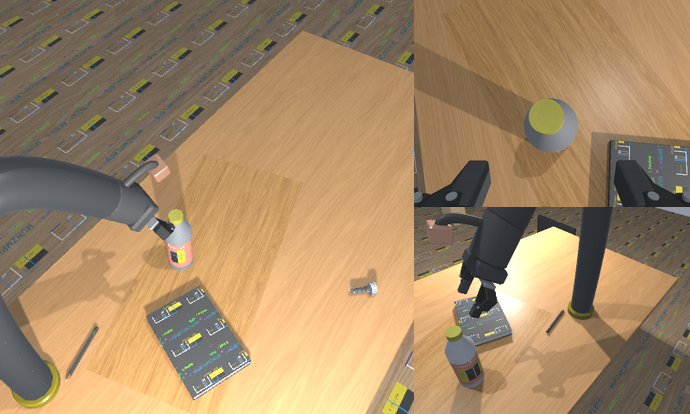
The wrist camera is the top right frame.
1. Distance of the bottle seen at [550, 123] relative to the book seen at [654, 162]? Give it in millimeters.
219
2. Measure the surface at [458, 19] to the surface at [596, 145], straight line. Give it in millimeters.
362
3. what depth is the bottle seen at [550, 123] at
Give it in millimeters.
171
4. What's the distance from my viewpoint to the book seen at [654, 162]? Give it in millimeters.
306
